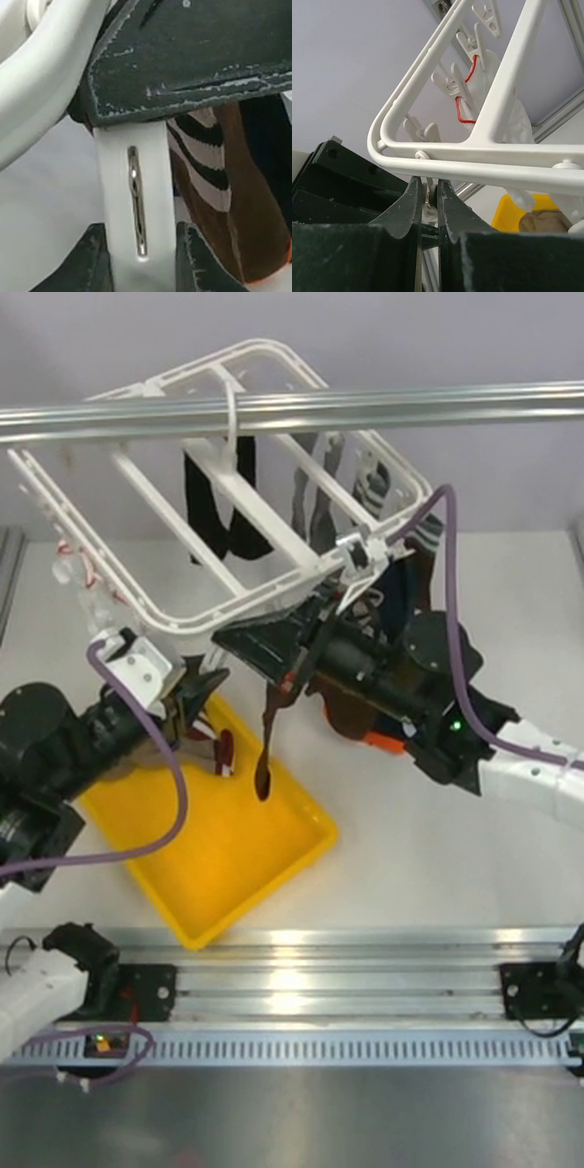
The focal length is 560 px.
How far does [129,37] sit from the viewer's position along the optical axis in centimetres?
11.4

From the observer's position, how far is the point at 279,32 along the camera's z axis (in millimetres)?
118

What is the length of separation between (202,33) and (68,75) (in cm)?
3.2

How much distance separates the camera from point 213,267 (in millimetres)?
110

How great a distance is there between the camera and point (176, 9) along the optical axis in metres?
0.115

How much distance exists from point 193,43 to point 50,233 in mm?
510

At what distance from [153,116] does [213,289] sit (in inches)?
1.48

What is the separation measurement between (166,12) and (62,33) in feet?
0.083

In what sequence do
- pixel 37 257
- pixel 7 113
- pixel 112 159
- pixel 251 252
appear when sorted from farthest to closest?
pixel 37 257, pixel 251 252, pixel 112 159, pixel 7 113

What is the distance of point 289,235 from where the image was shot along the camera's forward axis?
470 mm

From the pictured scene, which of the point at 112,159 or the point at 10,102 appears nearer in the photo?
the point at 10,102

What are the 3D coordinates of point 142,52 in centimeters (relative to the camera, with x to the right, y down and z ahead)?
(-0.1, -1.9, 11.5)

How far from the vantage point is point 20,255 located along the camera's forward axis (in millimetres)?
589

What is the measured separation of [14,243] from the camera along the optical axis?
601 mm

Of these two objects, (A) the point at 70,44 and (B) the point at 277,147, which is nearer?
(A) the point at 70,44

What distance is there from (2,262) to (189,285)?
52.4 centimetres

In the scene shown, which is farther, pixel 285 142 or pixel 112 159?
pixel 285 142

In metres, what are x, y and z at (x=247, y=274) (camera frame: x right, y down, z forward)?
(0.086, 0.109, 0.473)

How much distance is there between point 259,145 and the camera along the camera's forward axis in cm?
46.5

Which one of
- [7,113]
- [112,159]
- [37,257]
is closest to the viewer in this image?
[7,113]

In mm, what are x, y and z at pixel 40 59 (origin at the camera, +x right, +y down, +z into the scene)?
(-18, -14, 93)

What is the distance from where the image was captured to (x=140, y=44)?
11.5cm

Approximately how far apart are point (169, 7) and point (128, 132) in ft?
0.088
